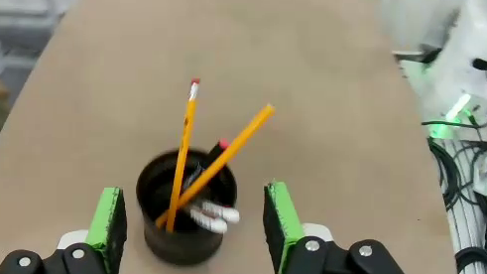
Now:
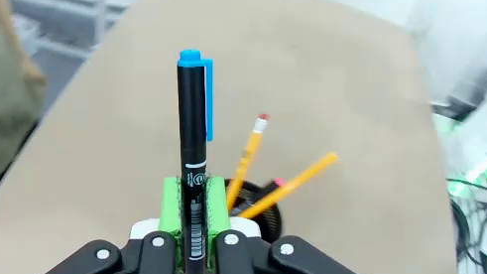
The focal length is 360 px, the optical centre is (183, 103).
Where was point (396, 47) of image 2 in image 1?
[347, 0]
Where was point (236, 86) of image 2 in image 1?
[184, 67]
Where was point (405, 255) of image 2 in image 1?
[388, 207]
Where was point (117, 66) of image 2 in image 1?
[63, 68]
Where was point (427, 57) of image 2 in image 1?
[389, 8]
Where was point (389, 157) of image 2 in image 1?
[354, 110]
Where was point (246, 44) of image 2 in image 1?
[190, 23]
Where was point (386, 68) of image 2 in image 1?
[339, 22]
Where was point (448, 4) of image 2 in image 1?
out of view
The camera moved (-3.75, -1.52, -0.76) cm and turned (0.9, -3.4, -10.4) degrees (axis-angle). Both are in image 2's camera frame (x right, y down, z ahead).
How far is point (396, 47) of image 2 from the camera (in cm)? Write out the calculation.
Same point in image 1: (347, 0)
Lens distortion: too large to triangulate
Estimated depth ~ 66.6 cm
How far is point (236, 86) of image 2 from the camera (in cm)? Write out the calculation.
Same point in image 1: (184, 67)
Lens distortion: small
Corrected for the turn = (184, 67) rotated by (-0.9, 3.4, 10.4) degrees = (211, 75)
Shift in x = 211 - 236 = -25 px
Pixels from centre = 211 - 183 = 28 px
Depth = (focal length * move right - pixels from centre * move ahead) / shift = (360 * (-3.75) - 28 * (-0.76)) / (-25) = (-1350 - (-21.28)) / (-25) = -1328.72 / (-25) = 53.1 cm
